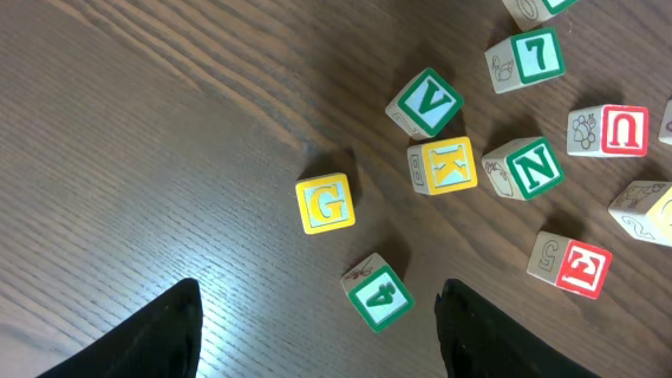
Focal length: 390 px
| lateral gap to the yellow-framed cube at 323,193 | 4mm right |
| end effector to the yellow-framed cube at 323,193 axial | 119mm |
